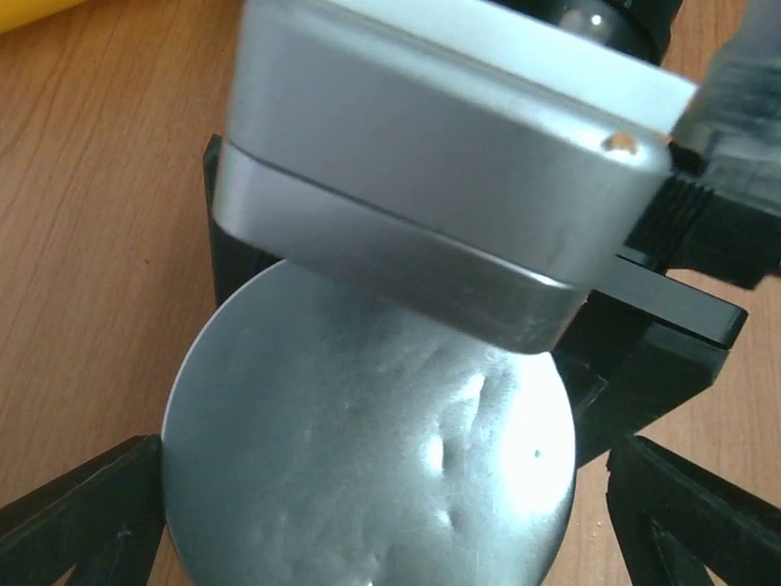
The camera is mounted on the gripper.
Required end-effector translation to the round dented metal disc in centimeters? 0.6 cm to the left, 0.9 cm up and 0.3 cm back
